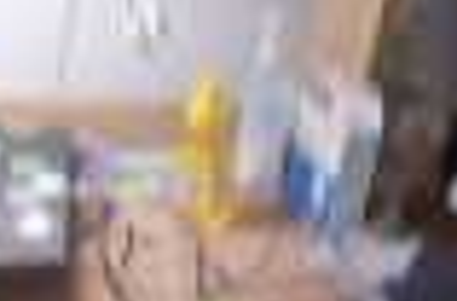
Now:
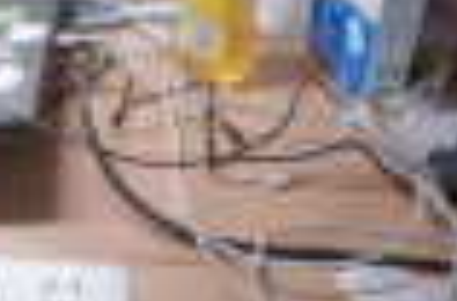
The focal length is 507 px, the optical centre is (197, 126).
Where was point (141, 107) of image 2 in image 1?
[144, 251]
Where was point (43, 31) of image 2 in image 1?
[61, 184]
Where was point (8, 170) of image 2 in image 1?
[36, 298]
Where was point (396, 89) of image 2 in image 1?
[353, 229]
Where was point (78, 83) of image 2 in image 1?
[92, 230]
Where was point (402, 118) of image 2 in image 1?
[358, 253]
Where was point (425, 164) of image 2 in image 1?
[378, 289]
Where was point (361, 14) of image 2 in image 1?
[323, 169]
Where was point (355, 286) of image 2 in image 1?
out of view
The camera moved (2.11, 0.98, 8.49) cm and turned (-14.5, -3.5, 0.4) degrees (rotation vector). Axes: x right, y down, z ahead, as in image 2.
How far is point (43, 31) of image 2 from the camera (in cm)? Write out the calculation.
In image 1: (61, 184)
Lens distortion: too large to triangulate
Depth ≈ 35.9 cm
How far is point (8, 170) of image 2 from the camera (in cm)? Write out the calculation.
In image 1: (36, 298)
Lens distortion: too large to triangulate
Depth ≈ 32.5 cm
